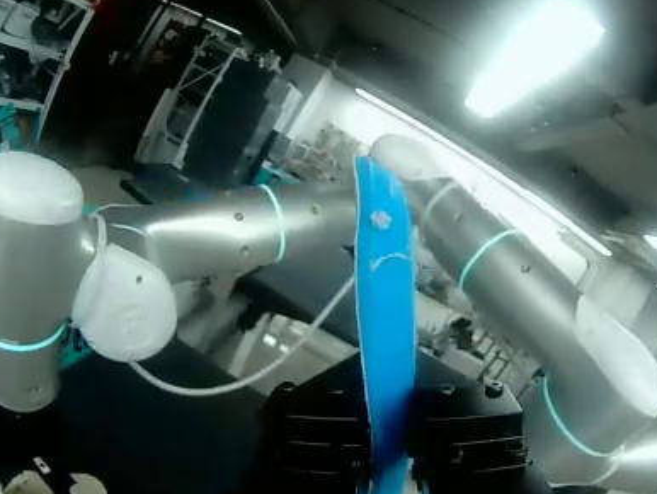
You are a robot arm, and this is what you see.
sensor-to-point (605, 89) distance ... 7.2 feet
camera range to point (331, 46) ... 18.7 feet
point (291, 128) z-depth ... 20.2 feet
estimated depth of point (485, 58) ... 11.1 feet
